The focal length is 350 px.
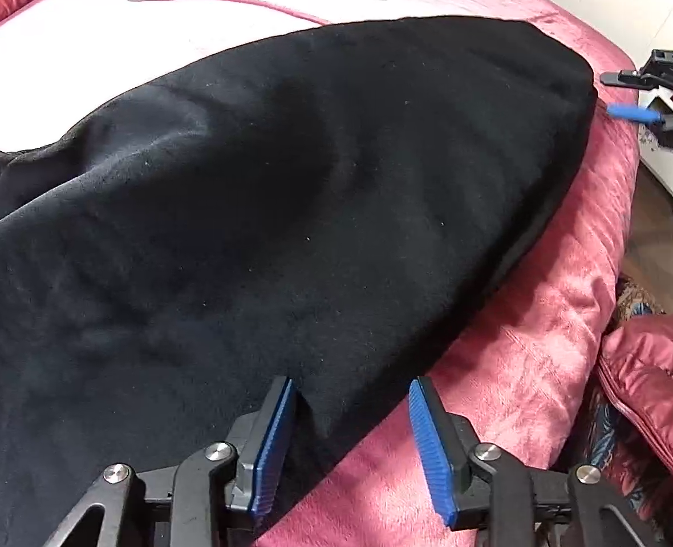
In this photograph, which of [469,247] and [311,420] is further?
[469,247]

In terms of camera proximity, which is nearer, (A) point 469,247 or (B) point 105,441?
(B) point 105,441

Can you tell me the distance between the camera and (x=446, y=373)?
0.155 m

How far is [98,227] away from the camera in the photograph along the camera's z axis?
0.401 ft

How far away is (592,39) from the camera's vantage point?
0.619m

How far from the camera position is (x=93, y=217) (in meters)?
0.122

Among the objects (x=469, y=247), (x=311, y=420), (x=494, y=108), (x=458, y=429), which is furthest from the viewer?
(x=494, y=108)

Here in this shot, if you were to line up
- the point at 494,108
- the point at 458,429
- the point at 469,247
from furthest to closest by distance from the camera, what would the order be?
the point at 494,108 > the point at 469,247 > the point at 458,429

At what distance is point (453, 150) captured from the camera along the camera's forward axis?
17.9cm

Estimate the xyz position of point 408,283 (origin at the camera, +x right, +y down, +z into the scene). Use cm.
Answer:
(3.0, 0.4, 14.3)

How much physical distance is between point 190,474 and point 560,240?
246mm

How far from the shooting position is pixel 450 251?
152mm

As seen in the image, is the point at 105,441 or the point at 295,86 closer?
the point at 105,441

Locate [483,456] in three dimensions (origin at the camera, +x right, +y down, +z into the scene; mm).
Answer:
(35, 43, 70)

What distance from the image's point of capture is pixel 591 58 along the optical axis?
473 millimetres

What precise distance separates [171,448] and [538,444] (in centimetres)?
17.2

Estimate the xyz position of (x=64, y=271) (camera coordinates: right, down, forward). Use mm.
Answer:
(-116, -3, 117)

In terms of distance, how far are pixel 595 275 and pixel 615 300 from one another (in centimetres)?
3.6

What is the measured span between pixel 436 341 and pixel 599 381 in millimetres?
168

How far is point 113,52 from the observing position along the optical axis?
22.8 cm

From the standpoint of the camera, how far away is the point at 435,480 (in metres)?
0.074

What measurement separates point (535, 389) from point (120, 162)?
23.1 centimetres

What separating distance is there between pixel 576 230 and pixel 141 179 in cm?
27.3
